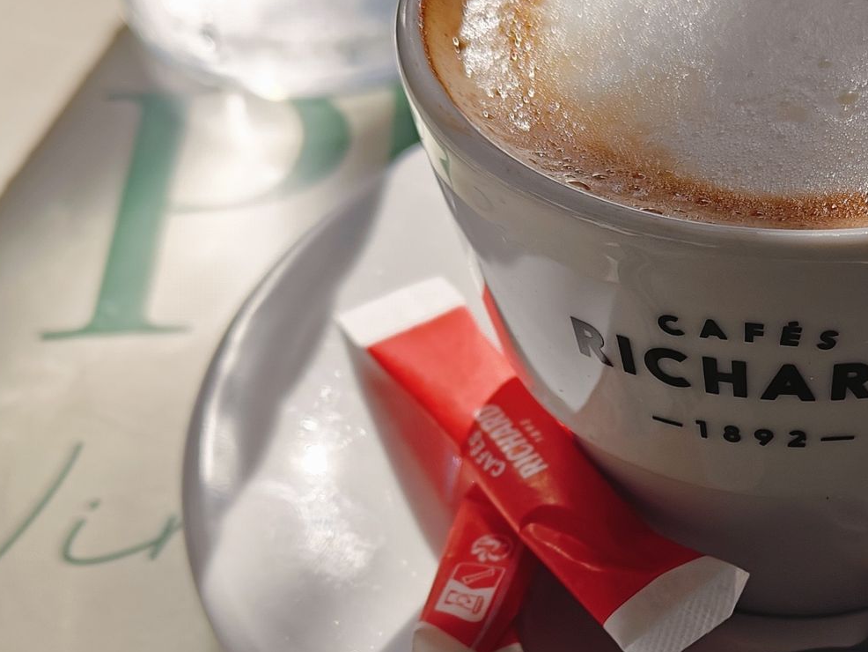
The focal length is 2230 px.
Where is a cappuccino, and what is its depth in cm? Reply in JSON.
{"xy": [808, 18], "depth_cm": 25.6}
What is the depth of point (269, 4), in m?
0.360
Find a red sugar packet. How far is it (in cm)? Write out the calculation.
Position in the image: (542, 477)
Opposite edges: (377, 300), (697, 639)
Size in pixels = sqrt((697 - 377)^2 + (639 - 300)^2) = 466 px
Actual size: about 5.7 cm
Depth = focal length * actual size / size in pixels = 2230 * 5.7 / 466 = 27.3 cm
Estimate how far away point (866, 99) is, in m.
0.247
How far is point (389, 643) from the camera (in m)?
0.258
